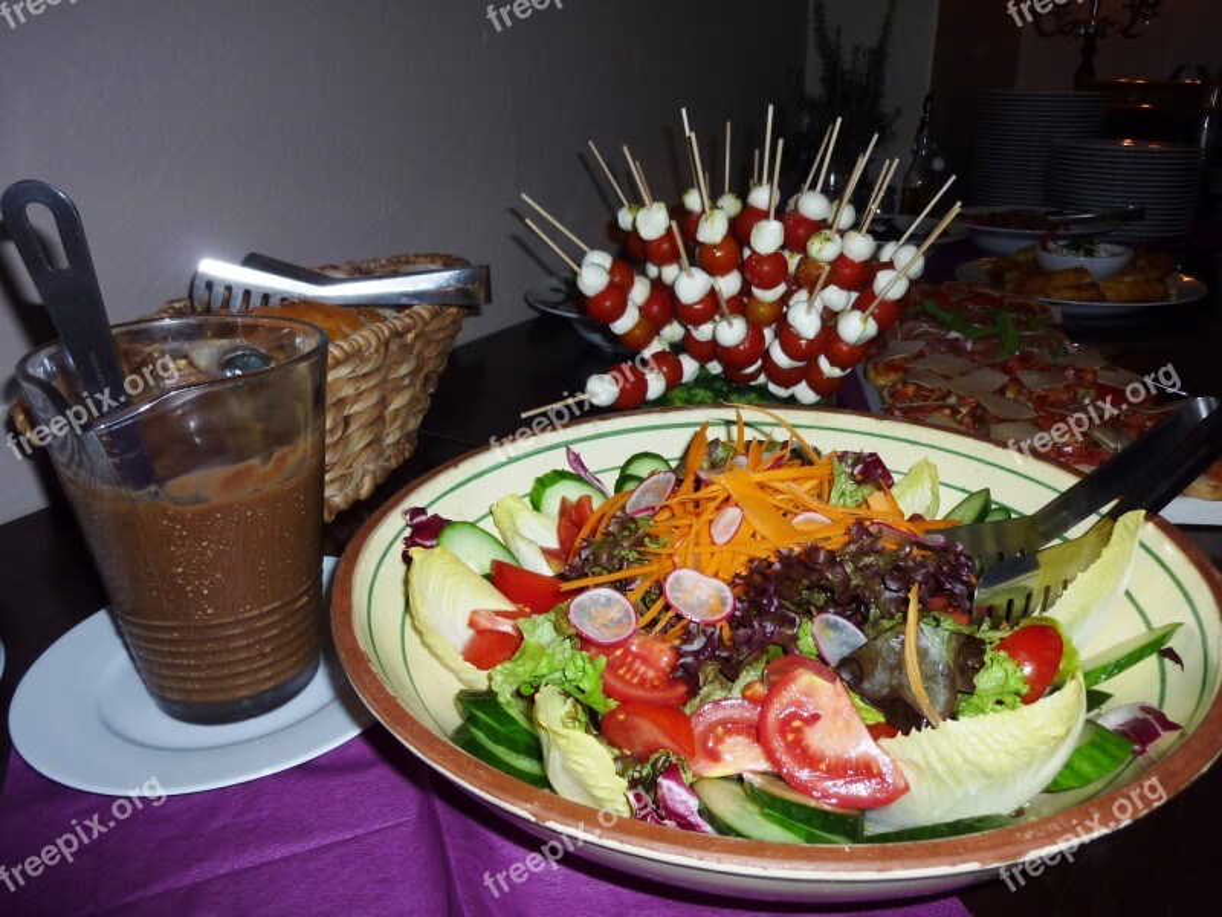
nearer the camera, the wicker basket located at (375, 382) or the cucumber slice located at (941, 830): cucumber slice
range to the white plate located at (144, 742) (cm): 50.0
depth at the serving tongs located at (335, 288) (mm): 737
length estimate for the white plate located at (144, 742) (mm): 151
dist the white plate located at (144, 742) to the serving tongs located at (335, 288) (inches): 12.9
